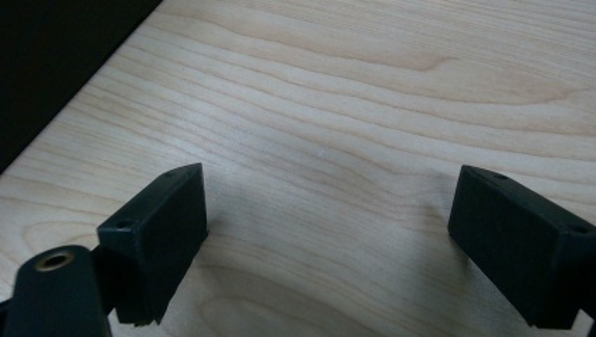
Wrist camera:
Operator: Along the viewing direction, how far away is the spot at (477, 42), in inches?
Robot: 5.5 inches
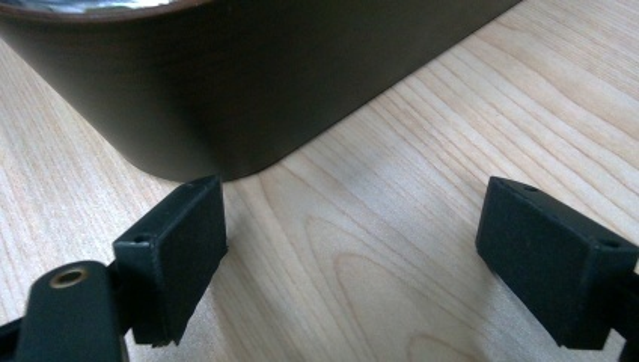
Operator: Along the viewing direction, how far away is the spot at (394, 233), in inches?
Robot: 4.0 inches
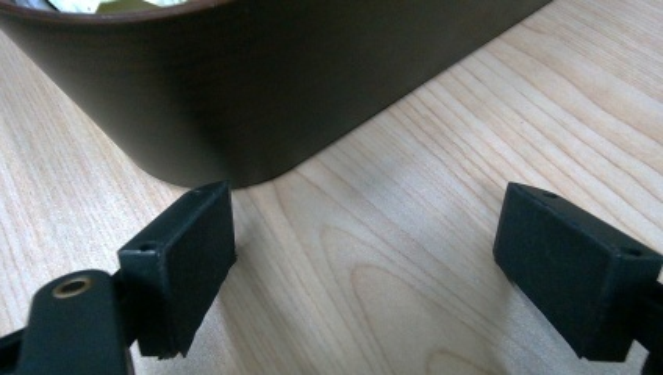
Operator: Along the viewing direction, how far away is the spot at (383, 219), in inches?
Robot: 4.2 inches
